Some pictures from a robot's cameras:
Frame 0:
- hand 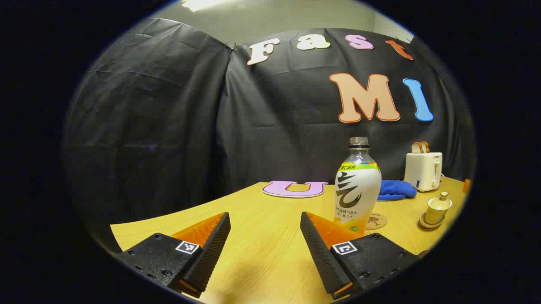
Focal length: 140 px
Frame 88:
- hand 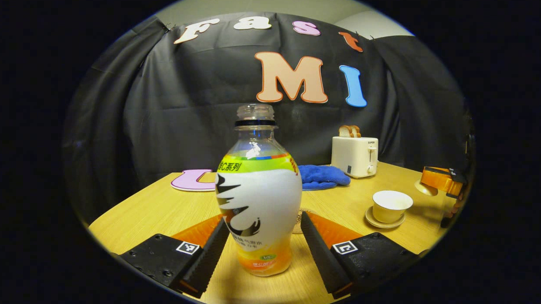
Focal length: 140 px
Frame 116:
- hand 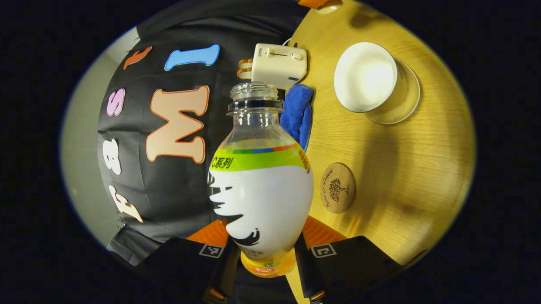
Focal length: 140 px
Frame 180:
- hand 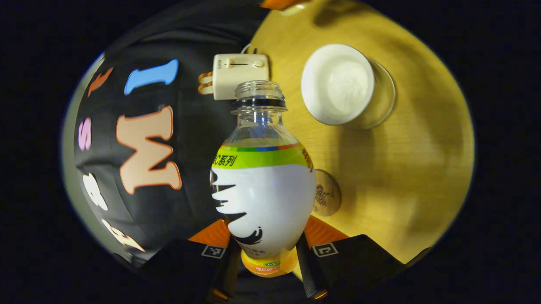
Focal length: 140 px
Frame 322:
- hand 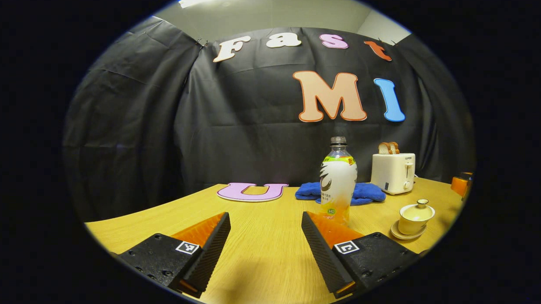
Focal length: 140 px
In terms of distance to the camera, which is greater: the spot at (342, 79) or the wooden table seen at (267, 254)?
spot at (342, 79)
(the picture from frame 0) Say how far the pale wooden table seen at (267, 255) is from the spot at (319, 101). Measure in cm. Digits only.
74.0
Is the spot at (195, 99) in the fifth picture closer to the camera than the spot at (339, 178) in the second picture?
No
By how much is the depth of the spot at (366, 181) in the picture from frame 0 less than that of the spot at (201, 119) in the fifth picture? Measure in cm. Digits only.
55.2
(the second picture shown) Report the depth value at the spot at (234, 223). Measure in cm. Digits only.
9.3
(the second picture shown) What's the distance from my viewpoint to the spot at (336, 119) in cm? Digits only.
66.5
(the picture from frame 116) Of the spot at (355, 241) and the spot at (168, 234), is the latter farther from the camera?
Yes
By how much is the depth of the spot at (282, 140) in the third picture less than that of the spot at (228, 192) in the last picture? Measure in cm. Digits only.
47.4
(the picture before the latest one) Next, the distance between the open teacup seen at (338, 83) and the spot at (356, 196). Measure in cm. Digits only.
16.9
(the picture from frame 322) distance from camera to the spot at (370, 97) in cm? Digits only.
57.2
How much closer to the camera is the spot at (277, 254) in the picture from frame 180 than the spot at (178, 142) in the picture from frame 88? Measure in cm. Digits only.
46.7
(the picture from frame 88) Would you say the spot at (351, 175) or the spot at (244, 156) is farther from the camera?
spot at (351, 175)
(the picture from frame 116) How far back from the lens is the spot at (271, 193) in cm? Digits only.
6.7
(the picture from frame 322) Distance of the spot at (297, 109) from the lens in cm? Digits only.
64.4
